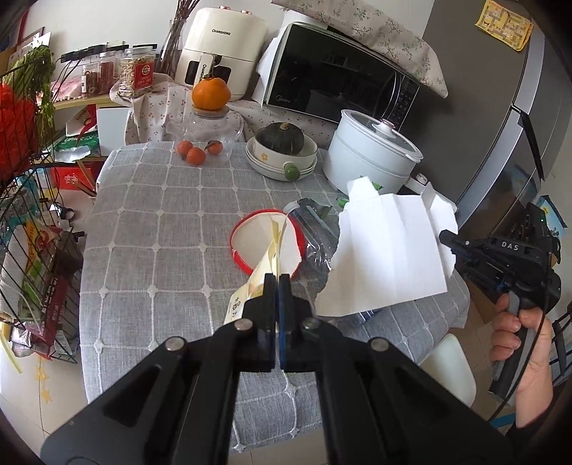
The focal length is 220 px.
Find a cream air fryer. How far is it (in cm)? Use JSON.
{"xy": [225, 41], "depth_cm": 42.3}
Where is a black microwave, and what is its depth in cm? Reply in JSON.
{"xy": [322, 73], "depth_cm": 46.6}
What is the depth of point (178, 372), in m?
0.053
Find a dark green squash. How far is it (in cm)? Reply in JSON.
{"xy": [282, 137], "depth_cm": 44.5}
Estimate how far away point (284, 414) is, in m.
0.174
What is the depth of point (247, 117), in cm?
55.9
